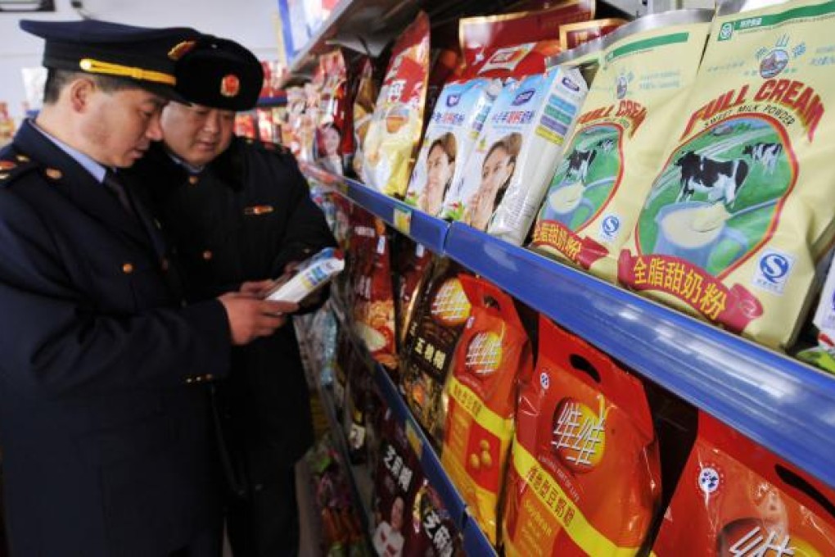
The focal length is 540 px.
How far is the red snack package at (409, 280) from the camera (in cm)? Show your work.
Endpoints: (411, 239), (402, 345)
True span ≈ 31.7 cm
Apparent span = √((411 − 402)² + (345 − 239)²) = 106 px
Depth = focal length × true span / apparent span = 540 × 31.7 / 106 = 161.5 cm
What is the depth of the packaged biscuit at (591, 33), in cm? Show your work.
Endpoints: (559, 38), (626, 22)
True span ≈ 11.4 cm
Apparent span = √((626 − 559)² + (38 − 22)²) = 69 px
Depth = focal length × true span / apparent span = 540 × 11.4 / 69 = 89.2 cm
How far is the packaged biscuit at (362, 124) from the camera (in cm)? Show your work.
Endpoints: (372, 60), (353, 171)
True span ≈ 37.7 cm
Apparent span = √((372 − 353)² + (171 − 60)²) = 113 px
Depth = focal length × true span / apparent span = 540 × 37.7 / 113 = 180.2 cm
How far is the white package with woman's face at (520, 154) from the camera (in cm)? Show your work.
Endpoints: (560, 65), (487, 232)
True span ≈ 28.0 cm
Apparent span = √((560 − 487)² + (232 − 65)²) = 182 px
Depth = focal length × true span / apparent span = 540 × 28.0 / 182 = 83.1 cm
